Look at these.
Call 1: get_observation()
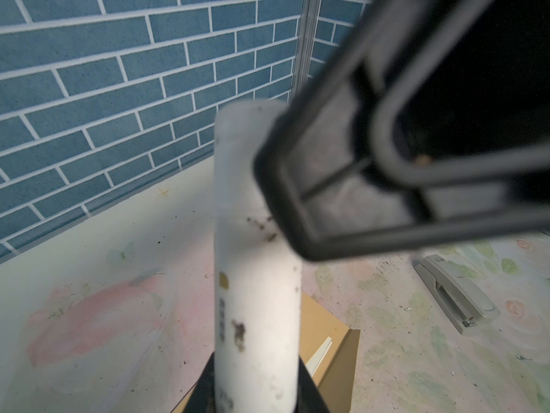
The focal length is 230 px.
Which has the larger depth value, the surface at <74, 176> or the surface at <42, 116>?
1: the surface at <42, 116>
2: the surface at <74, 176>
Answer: 2
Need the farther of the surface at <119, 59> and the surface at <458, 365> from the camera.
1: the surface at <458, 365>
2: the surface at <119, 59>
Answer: 2
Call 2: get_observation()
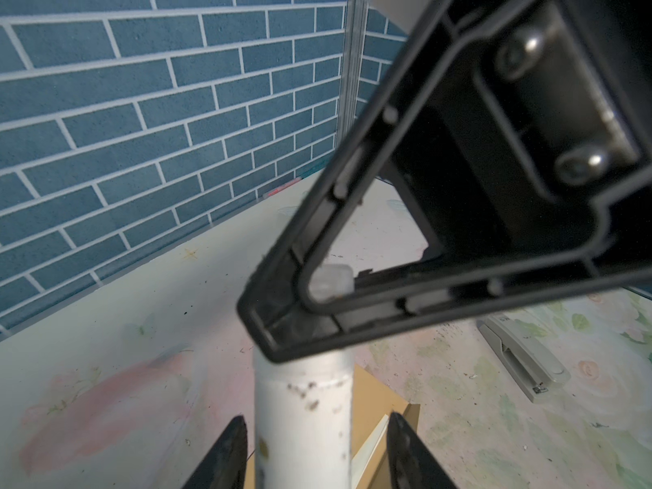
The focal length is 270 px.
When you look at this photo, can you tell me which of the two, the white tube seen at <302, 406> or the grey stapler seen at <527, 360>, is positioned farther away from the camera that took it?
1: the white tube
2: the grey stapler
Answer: 2
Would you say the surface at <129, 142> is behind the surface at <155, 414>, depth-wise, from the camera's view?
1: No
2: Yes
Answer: 2
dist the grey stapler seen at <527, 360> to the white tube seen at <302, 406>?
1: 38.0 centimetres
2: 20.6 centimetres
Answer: 1
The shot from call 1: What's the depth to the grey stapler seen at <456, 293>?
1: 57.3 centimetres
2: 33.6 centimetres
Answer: 2
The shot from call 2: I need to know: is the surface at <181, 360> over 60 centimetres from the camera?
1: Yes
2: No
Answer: 2
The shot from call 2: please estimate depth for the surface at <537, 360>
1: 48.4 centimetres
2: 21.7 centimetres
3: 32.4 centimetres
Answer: 3
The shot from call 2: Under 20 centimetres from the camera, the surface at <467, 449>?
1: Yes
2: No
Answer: 2
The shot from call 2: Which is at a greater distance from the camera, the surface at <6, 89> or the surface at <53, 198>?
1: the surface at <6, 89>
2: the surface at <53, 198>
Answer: 2
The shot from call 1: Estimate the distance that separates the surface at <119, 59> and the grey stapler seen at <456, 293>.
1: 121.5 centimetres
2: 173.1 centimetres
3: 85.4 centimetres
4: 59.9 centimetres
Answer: 4
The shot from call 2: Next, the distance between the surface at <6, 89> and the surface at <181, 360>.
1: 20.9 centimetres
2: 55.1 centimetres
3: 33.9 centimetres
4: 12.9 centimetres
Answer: 3
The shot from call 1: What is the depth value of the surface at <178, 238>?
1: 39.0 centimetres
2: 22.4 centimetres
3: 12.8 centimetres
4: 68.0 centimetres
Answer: 1
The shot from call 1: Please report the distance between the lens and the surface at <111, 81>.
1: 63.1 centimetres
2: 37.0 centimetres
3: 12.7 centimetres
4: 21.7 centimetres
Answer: 2
